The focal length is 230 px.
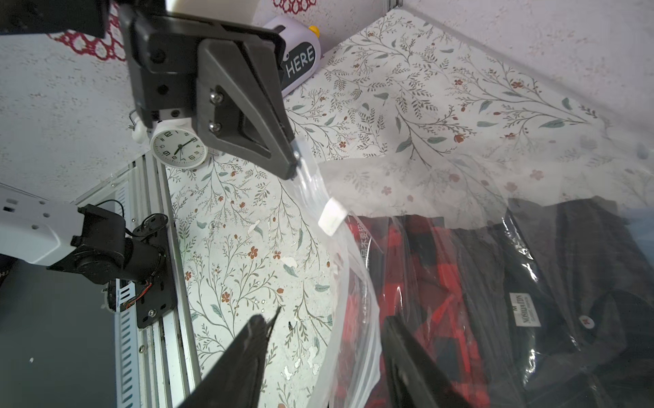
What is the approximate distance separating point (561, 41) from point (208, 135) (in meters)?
0.562

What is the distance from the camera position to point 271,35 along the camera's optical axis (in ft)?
0.507

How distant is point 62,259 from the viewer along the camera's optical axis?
0.298 m

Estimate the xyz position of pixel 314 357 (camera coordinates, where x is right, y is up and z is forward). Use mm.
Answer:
(-13, -199, 310)

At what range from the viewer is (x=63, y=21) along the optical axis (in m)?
0.143

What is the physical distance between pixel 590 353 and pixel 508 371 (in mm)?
80

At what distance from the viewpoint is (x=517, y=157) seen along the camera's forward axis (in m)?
0.354

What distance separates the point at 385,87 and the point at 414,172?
0.208 meters

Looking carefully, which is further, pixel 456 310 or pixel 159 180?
pixel 159 180

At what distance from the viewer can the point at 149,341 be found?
37.6 cm

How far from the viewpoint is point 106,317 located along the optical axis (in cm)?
42.0

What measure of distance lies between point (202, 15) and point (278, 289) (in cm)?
32.5

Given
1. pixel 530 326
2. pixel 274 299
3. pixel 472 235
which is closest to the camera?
pixel 530 326

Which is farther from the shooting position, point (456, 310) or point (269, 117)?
point (456, 310)

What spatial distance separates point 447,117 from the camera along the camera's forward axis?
16.41 inches

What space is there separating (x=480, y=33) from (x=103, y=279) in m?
0.813

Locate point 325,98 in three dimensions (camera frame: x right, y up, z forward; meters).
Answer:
(0.003, 0.218, 0.521)

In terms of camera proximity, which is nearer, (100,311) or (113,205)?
(100,311)

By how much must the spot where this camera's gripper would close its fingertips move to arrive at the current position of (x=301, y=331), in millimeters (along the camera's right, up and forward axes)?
(-33, -124, 232)

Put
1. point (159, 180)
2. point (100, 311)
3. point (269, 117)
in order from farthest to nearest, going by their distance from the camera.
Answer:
1. point (159, 180)
2. point (100, 311)
3. point (269, 117)

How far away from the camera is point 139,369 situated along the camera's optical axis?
36.4cm

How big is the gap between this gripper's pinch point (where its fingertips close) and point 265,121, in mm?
107

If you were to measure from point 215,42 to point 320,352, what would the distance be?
335 millimetres

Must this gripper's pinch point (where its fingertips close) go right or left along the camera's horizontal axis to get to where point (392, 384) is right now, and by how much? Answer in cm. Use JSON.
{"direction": "right", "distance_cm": 2.5}

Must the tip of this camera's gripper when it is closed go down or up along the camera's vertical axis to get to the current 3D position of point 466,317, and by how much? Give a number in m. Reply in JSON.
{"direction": "down", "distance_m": 0.083}

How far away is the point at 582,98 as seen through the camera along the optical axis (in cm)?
37.5

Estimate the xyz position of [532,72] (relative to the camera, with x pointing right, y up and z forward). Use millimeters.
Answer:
(381, 218, 417)
